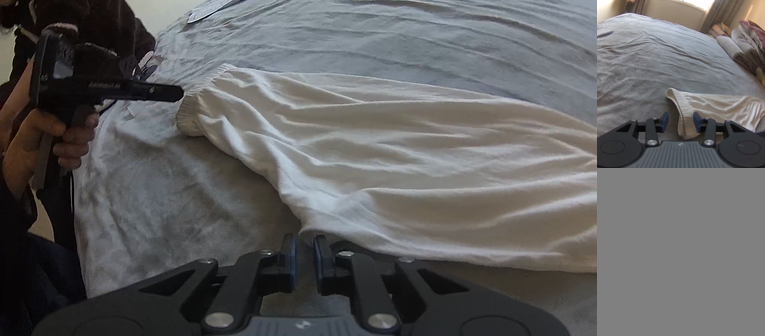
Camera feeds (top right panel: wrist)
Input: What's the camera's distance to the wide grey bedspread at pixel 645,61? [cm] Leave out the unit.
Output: 30.9
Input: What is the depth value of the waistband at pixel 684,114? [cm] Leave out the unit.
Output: 16.1
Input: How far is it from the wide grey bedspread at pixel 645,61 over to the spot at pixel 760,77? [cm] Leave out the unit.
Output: 101.2
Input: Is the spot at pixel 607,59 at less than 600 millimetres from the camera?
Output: yes
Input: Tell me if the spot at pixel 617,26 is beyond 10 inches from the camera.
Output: yes
